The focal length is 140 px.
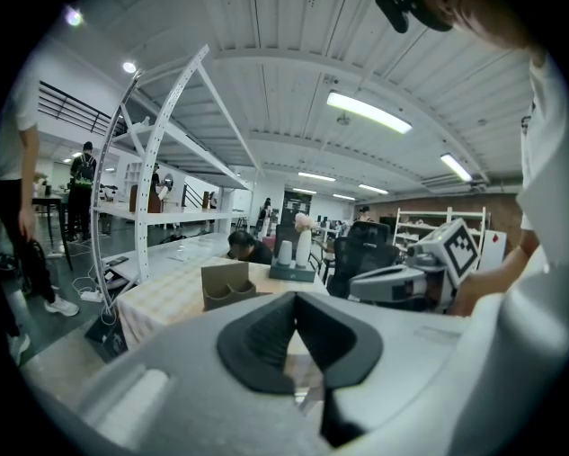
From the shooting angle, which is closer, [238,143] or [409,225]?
[238,143]

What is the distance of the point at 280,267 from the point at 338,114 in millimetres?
2527

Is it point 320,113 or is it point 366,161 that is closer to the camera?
point 320,113

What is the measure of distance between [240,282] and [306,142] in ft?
10.418

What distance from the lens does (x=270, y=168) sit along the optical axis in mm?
4562

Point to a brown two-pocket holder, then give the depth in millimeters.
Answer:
(227, 285), 399 millimeters

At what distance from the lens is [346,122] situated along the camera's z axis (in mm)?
1493

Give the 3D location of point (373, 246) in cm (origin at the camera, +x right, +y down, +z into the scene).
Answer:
(64.4, 14.0, 87.1)

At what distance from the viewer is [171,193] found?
10.314ft

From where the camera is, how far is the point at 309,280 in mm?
701

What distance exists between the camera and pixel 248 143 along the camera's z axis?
113.58 inches

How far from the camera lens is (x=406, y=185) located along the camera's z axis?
3.662 m

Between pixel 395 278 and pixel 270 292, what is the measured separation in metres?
0.515

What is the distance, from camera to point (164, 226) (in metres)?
2.896

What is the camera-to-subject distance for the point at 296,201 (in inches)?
191.49

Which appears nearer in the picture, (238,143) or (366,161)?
(238,143)

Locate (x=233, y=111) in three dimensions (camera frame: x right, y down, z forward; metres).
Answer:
(-0.883, -1.967, 1.791)

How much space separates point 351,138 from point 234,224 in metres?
4.441
